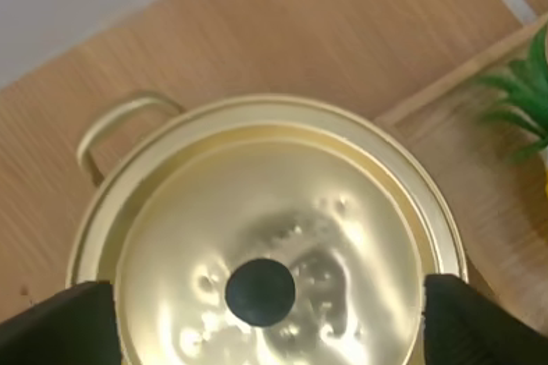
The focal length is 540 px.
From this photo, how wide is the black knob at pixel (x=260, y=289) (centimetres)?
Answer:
Just about 2.8 cm.
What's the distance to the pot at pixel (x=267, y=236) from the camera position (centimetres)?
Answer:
It's 23.8 cm away.
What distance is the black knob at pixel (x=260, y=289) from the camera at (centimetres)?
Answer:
Roughly 22.2 cm.
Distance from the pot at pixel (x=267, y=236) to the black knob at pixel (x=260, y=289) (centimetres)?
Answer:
It comes to 2.6 cm.
